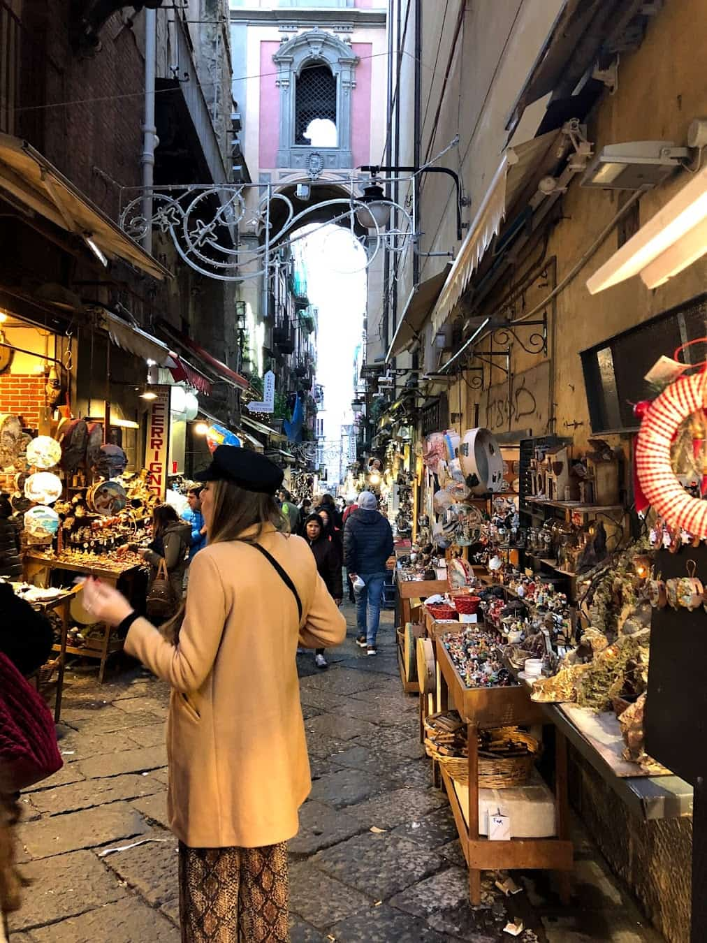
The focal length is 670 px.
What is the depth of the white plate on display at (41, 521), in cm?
604.7
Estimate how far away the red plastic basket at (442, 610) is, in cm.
532.0
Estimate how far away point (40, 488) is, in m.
6.102
